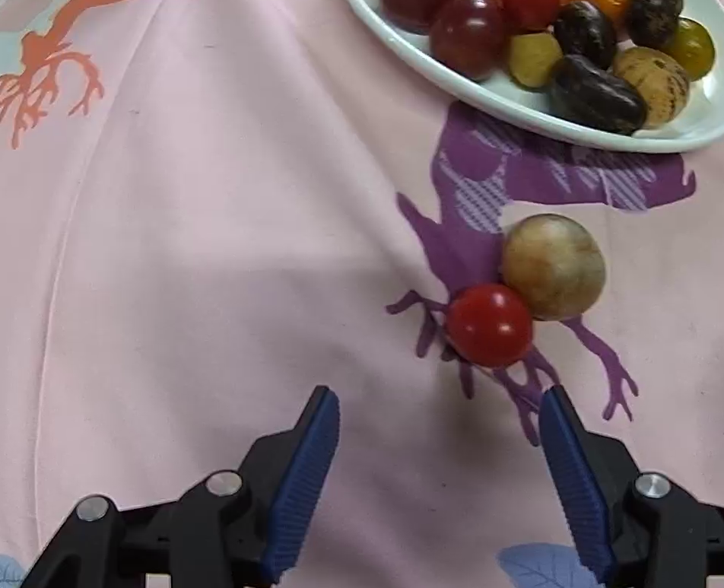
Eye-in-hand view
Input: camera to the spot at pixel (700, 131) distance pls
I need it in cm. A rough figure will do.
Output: The depth is 17 centimeters.
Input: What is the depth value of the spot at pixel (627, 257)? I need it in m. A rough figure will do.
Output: Somewhere near 0.18 meters.
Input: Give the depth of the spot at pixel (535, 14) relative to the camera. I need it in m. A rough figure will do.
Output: 0.17 meters or so.
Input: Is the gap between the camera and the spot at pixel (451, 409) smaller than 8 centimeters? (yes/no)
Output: No
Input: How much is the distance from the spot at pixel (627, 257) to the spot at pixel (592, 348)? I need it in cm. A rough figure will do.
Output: Approximately 5 centimeters.
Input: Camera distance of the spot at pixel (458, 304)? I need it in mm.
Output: 156 millimeters, roughly.
